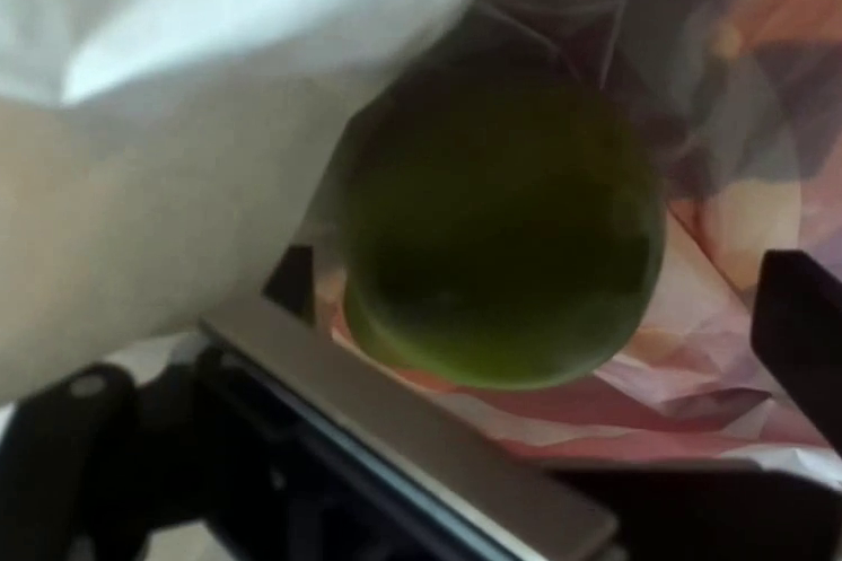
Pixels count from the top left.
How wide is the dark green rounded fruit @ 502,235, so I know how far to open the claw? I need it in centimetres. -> 6.1 cm
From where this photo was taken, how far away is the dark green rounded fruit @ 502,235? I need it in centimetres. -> The depth is 14.4 cm.
